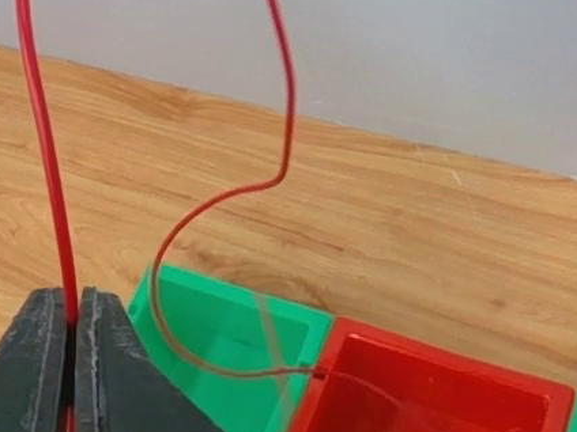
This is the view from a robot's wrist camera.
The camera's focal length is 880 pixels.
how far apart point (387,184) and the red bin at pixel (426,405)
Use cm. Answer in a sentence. It comes to 16.2 cm.
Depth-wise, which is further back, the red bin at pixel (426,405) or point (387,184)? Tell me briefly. Looks like point (387,184).
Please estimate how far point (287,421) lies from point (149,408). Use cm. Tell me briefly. 39.3 cm
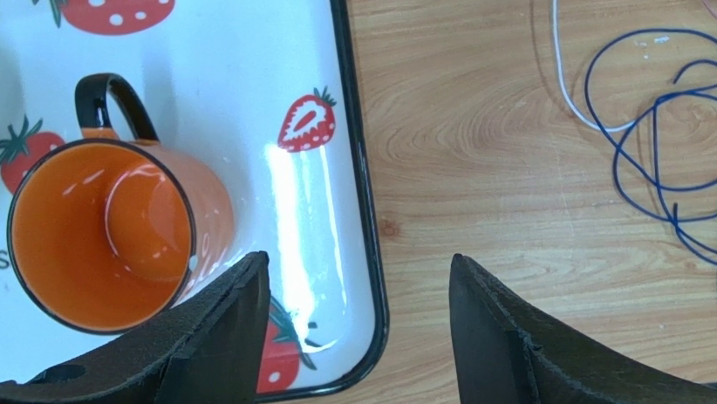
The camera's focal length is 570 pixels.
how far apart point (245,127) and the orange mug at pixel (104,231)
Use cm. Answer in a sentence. It comes to 10.3 cm.
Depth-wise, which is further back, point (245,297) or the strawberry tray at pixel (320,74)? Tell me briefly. Looks like the strawberry tray at pixel (320,74).
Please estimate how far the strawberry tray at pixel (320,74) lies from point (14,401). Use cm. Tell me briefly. 30.3 cm
